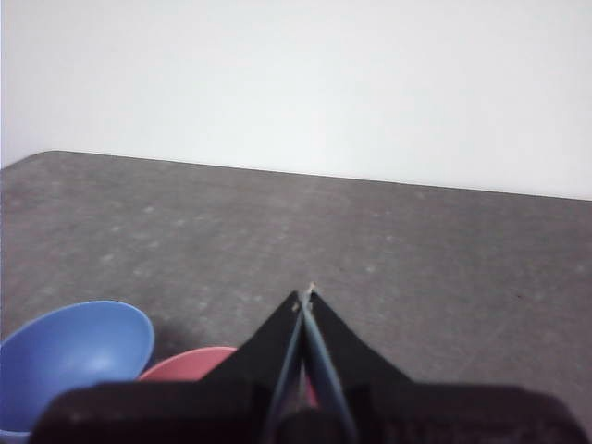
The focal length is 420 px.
How long would a straight line from the point at (x=226, y=224) to the point at (x=457, y=201) be, in cm? Tell me briefly. Answer: 40.0 centimetres
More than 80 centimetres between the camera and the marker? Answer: This photo doesn't show any marker.
Estimate how far the red bowl @ (x=189, y=365) lies from the point at (x=287, y=67) in the physical scene. (in cm) Tell me briefly. Answer: About 55.2 centimetres.
What depth does the camera see the point at (x=291, y=115) at, in cm? Tell me briefly. Answer: About 78.6 centimetres from the camera.
